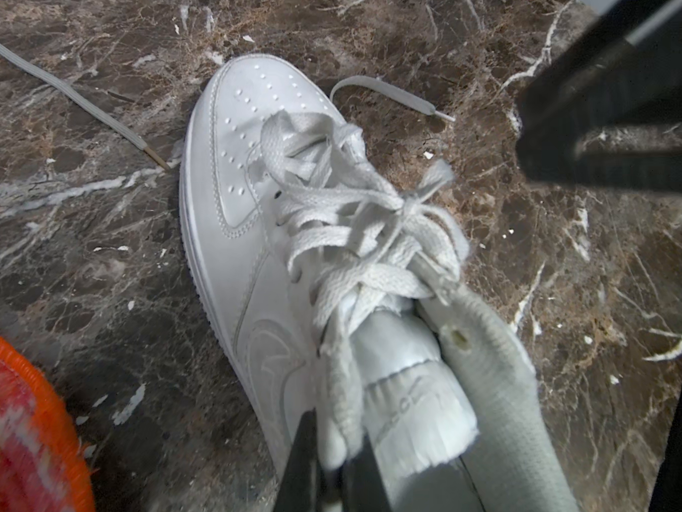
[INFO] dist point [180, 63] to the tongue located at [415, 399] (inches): 9.4
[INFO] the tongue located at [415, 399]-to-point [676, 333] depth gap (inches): 6.4
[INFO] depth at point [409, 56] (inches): 11.1
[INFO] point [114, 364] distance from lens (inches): 6.3
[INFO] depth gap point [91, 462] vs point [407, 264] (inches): 1.7
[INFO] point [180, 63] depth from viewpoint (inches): 8.6
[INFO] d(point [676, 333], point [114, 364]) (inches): 14.5
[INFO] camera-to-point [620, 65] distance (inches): 3.1
